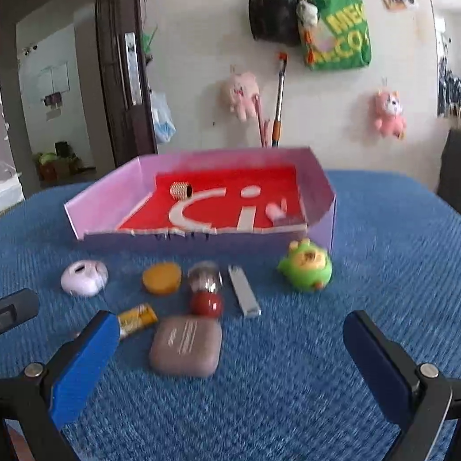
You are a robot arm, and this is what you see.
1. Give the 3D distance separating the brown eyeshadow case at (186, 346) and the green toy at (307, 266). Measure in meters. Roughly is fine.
Approx. 0.12 meters
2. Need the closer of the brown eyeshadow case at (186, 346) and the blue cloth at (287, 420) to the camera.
The blue cloth
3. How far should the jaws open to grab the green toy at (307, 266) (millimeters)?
Approx. 43 millimeters
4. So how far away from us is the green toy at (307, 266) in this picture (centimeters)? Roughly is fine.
Approx. 22 centimeters
